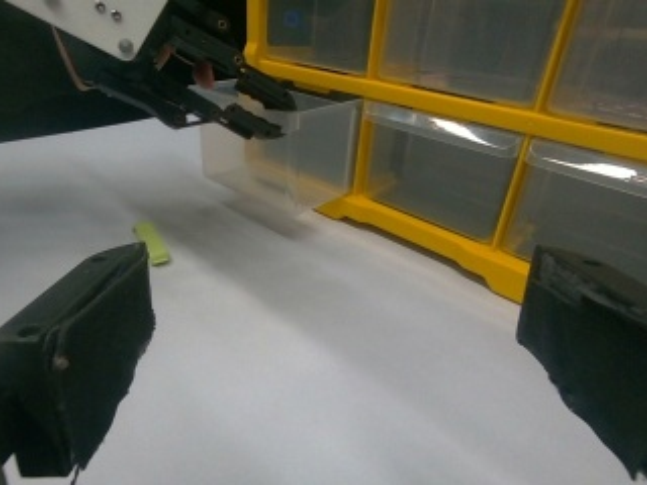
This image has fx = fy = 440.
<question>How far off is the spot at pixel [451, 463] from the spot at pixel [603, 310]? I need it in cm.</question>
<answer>around 14.8 cm</answer>
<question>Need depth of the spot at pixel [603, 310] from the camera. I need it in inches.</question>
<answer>around 3.0 in</answer>
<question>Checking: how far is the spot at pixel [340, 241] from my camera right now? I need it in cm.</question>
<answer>around 35.9 cm</answer>
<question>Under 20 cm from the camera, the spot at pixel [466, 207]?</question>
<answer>no</answer>
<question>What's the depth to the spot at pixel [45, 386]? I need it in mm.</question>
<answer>around 59 mm</answer>
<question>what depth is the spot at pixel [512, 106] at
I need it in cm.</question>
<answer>around 27.4 cm</answer>
